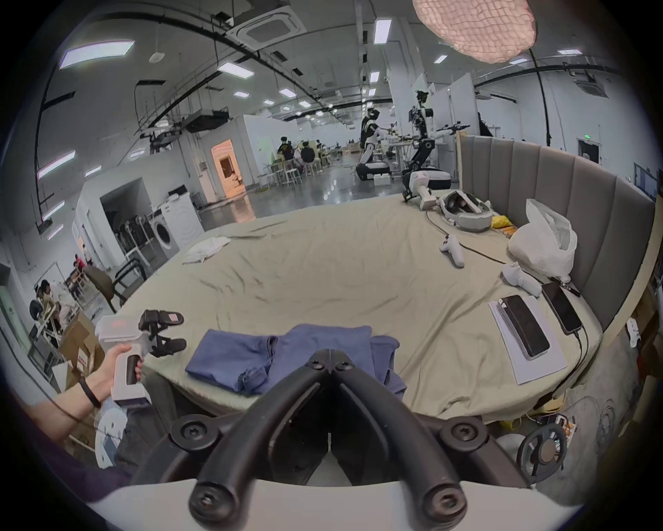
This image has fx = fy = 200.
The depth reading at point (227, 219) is 382 centimeters.
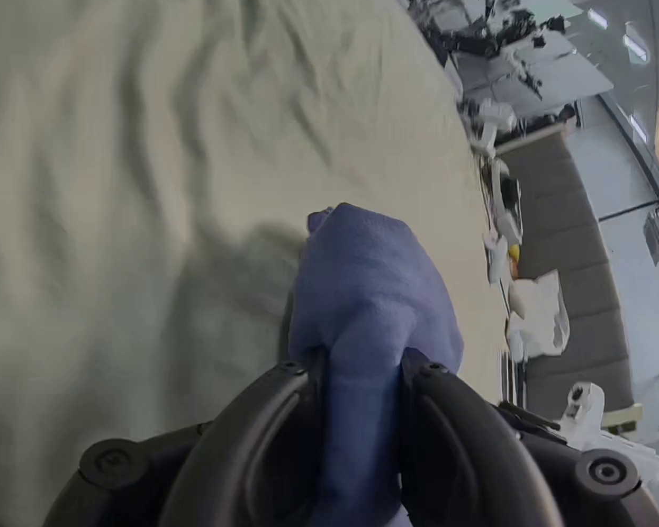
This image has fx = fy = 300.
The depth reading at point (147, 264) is 12 centimeters.
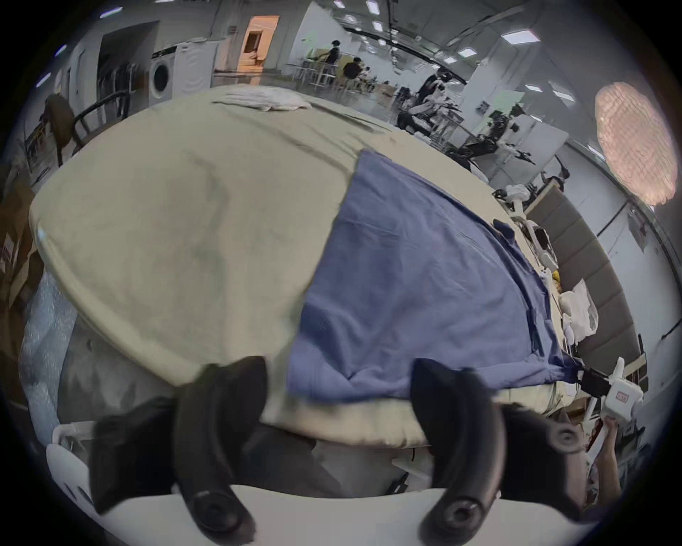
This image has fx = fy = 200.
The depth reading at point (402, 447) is 13 centimeters.
